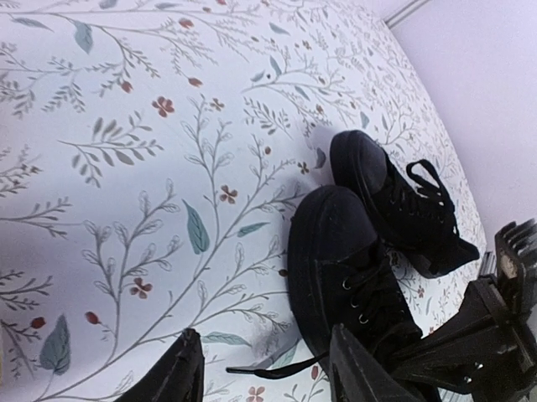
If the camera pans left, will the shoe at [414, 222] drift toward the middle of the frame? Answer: no
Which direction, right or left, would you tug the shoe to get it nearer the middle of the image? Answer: left
